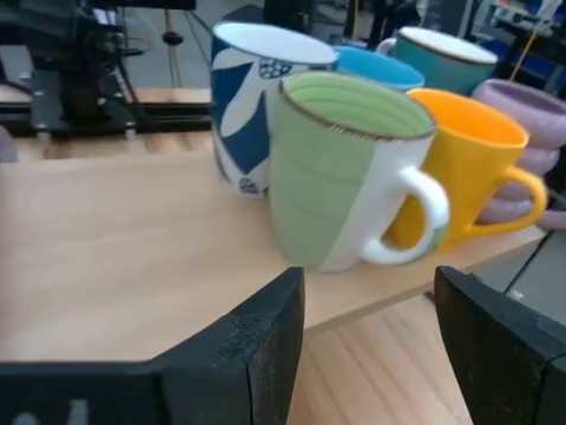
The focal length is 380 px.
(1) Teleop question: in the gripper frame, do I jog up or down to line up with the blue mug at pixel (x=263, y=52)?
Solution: For pointing at the blue mug at pixel (x=263, y=52), the required vertical shift in the gripper's frame is up.
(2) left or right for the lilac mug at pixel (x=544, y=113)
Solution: Going by the photo, right.
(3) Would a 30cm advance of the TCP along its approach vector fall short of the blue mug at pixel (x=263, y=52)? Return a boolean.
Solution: false
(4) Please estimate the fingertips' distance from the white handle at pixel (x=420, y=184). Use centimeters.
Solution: 9.4cm from the fingertips.
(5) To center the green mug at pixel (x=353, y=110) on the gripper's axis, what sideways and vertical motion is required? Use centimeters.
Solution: It's 0.1cm left and 3.2cm up in the gripper's frame.
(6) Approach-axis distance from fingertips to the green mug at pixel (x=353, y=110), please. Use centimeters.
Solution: Approx. 15.5cm.
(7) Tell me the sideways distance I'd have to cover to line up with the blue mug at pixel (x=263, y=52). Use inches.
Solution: Approximately 2.2in left.
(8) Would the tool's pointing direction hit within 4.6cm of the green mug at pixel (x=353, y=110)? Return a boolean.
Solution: true
